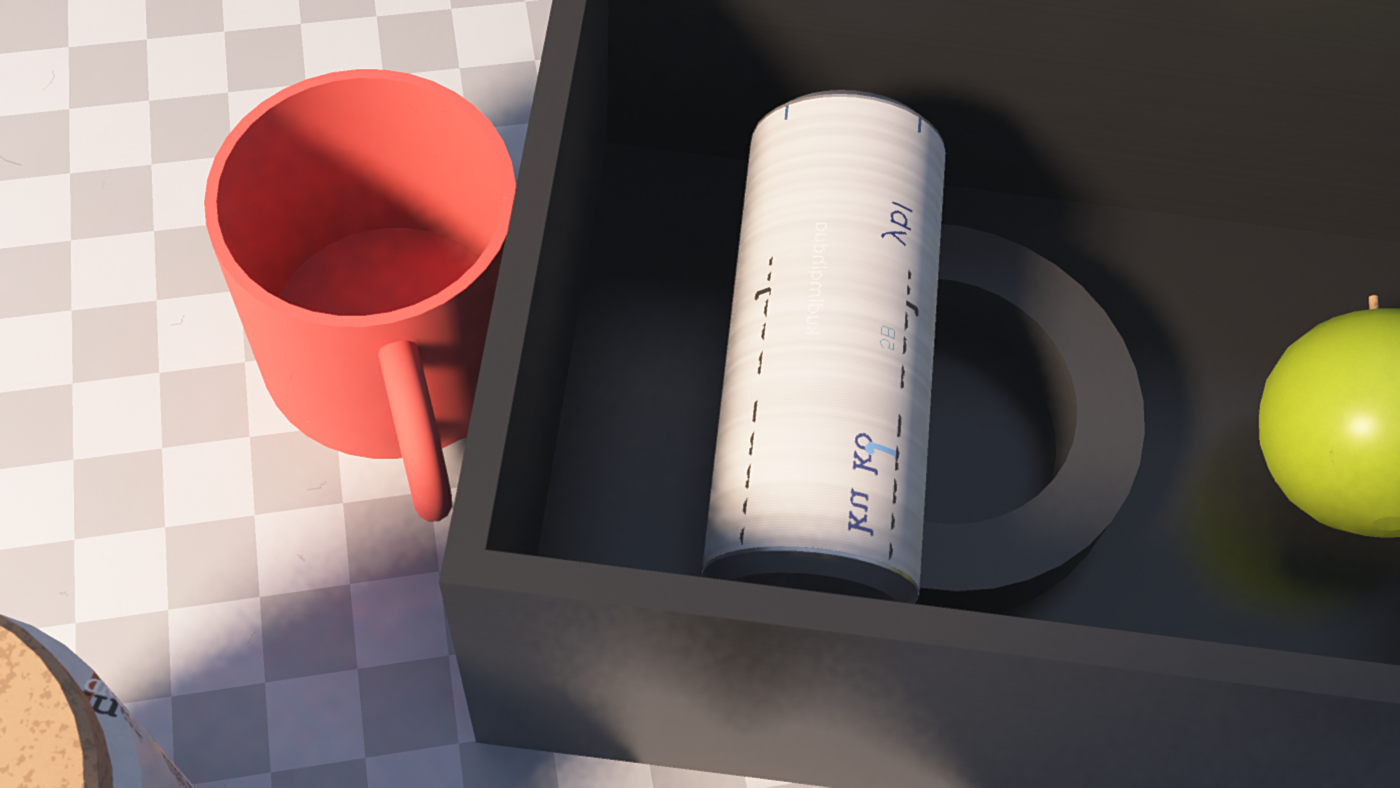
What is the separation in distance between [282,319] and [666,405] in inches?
4.74

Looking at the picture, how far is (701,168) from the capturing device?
0.53 m

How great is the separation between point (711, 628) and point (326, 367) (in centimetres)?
14.2

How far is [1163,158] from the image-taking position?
50.3 centimetres

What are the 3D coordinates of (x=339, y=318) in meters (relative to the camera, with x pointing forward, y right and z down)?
(0.411, -0.088, -0.018)

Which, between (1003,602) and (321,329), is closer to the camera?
(321,329)

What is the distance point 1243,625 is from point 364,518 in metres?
0.24

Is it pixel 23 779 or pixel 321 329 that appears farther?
pixel 321 329

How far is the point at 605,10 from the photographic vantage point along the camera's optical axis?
18.21 inches

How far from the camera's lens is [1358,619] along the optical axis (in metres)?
0.47

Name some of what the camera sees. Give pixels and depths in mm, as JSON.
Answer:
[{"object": "mug", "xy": [365, 241], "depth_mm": 506}]

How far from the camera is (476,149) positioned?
1.481 feet

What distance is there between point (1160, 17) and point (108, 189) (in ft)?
1.02

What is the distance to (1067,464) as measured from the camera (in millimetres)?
460

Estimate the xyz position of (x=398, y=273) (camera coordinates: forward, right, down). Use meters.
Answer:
(0.502, -0.089, -0.036)

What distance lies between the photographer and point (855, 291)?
417 millimetres

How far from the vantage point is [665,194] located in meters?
0.52

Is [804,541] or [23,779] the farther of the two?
[804,541]
